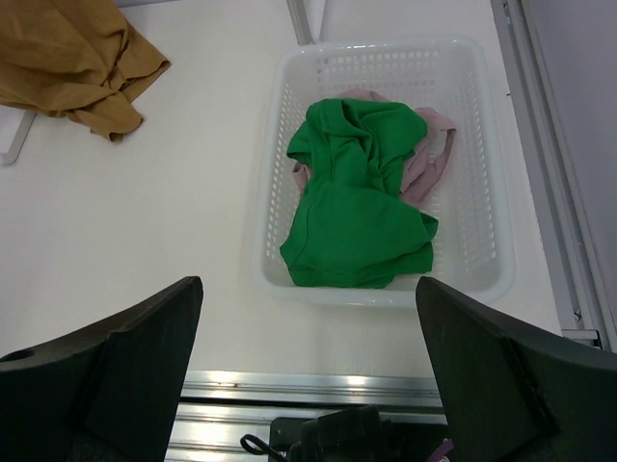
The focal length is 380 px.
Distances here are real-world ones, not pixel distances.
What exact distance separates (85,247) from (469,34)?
692mm

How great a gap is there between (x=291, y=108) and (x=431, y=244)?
257 millimetres

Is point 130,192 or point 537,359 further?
point 130,192

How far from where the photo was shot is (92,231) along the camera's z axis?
22.45 inches

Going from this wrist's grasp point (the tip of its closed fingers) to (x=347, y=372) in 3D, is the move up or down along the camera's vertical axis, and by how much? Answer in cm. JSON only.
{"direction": "down", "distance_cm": 14.3}

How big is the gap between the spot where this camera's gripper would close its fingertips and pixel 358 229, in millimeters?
266

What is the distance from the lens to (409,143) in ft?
1.497

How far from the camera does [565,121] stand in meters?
0.530

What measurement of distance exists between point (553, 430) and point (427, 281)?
73 mm

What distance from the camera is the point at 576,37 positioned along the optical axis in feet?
1.683

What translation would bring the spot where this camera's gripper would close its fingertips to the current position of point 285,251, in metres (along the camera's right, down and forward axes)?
(-0.029, 0.000, 0.287)

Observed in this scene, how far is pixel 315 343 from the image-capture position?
0.462 meters

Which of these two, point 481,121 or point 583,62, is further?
point 583,62

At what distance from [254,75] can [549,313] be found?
0.561 metres

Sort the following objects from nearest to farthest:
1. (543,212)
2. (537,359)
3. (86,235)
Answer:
(537,359) < (543,212) < (86,235)

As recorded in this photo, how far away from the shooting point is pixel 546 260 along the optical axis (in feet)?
1.502

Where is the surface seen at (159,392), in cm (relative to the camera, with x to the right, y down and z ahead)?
(-4.4, 4.5, 10.8)

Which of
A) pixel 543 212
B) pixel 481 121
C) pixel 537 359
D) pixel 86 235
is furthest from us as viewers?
pixel 86 235

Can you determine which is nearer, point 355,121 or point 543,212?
point 355,121

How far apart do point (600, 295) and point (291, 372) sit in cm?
37.3

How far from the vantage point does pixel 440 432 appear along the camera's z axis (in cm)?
39.7

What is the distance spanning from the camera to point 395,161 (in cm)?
44.6

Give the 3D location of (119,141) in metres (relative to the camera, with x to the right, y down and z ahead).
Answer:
(-0.325, -0.157, 0.629)

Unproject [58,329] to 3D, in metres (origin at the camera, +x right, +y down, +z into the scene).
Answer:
(-0.352, 0.131, 0.518)

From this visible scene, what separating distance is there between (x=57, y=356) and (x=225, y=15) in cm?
78.3

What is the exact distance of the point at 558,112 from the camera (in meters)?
0.540

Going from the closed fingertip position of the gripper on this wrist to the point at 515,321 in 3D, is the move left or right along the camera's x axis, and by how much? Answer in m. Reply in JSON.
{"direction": "right", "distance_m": 0.054}
